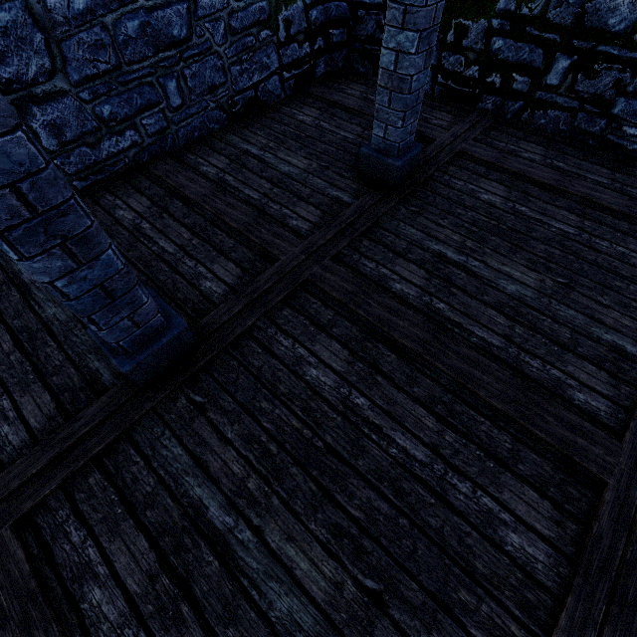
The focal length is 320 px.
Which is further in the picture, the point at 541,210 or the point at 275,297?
the point at 541,210

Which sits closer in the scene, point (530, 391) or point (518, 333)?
point (530, 391)

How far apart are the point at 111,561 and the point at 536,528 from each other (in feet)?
8.40

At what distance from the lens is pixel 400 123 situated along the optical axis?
3.27 meters

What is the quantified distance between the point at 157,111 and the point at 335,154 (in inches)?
91.0

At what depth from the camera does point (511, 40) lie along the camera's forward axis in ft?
13.8

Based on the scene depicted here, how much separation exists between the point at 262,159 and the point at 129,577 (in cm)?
436

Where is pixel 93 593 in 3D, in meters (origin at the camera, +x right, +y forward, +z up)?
(-1.28, 1.80, -1.56)

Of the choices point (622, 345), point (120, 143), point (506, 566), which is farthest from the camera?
point (120, 143)

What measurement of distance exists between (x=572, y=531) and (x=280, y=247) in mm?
3101

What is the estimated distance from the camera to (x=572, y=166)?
160 inches

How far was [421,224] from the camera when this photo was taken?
3502 mm

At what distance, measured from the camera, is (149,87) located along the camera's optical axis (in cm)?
380

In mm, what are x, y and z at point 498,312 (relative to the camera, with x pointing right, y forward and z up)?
(1603, 2842, 58)

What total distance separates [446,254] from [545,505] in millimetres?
2211

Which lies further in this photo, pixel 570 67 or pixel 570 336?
pixel 570 67

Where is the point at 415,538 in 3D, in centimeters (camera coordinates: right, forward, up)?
(59, 192, -133)

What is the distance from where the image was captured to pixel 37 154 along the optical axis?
129 centimetres

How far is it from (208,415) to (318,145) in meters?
3.83

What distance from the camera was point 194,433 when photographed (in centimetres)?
229

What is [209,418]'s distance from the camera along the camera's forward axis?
7.71 feet

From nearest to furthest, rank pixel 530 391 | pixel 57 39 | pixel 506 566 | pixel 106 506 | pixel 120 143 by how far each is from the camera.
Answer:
pixel 506 566 → pixel 106 506 → pixel 530 391 → pixel 57 39 → pixel 120 143

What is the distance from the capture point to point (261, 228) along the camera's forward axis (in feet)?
11.3
